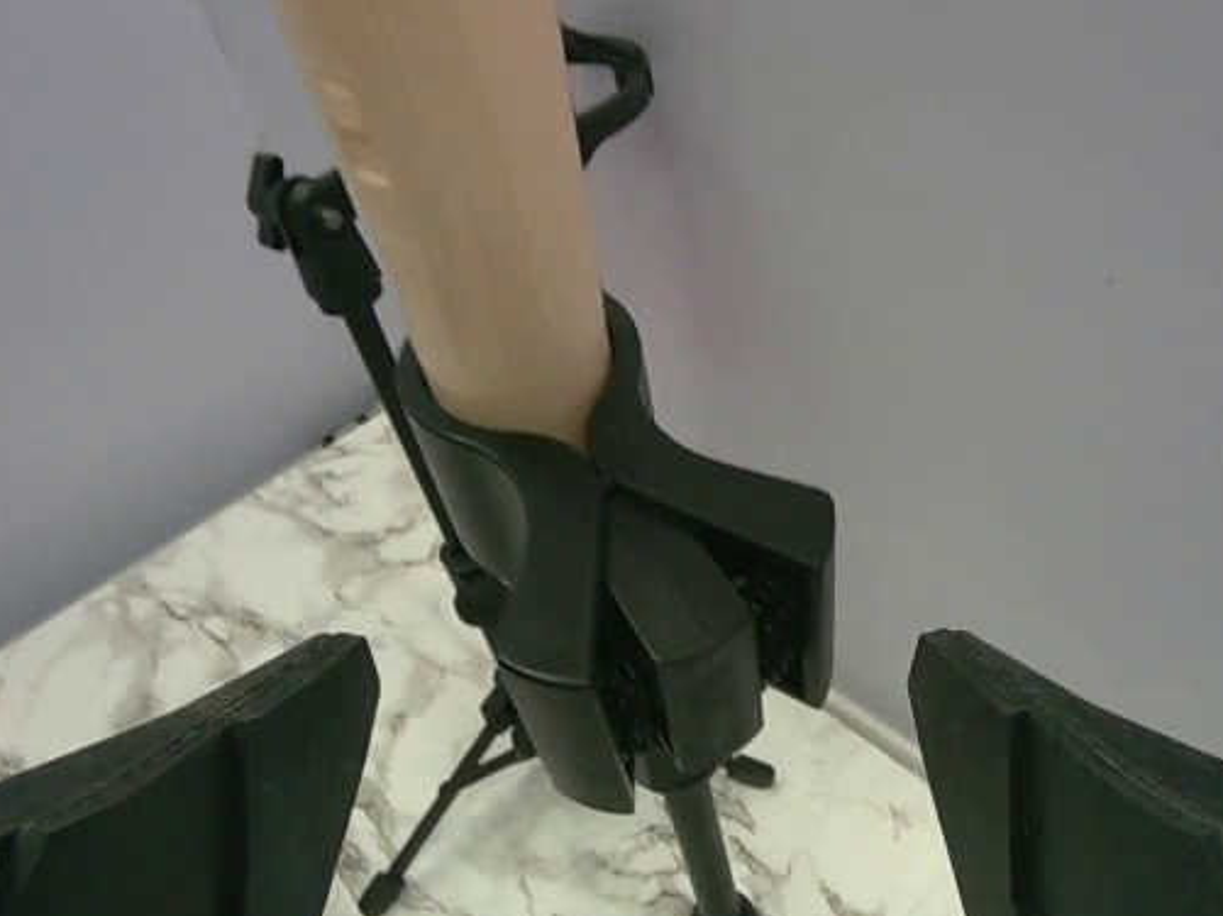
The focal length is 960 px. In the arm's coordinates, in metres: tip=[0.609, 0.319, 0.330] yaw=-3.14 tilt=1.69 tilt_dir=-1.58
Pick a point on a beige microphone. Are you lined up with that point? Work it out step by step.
Beige microphone: pixel (421, 35)
Where the gripper would land if lowered vertically: (641, 654)
Gap right in the picture ≈ -0.014 m
Gap up in the picture ≈ 0.019 m
Picture right, in the arm's axes = (cos(yaw), sin(yaw)) = (cos(-3.14), sin(-3.14)) = (-1.000, -0.002)
Picture up, in the arm's axes = (-sin(yaw), cos(yaw)) = (0.002, -1.000)
Move = gap right × picture right + gap up × picture up = -0.014 × (-1.000, -0.002) + 0.019 × (0.002, -1.000) = (0.014, -0.019) m
Target = tip + move = (0.609, 0.319) + (0.014, -0.019) = (0.623, 0.300) m
Distance to move = √(0.014² + (-0.019)²) = 0.024 m
Lined up (within 0.02 m)? 0.024 ≥ 0.02, so no
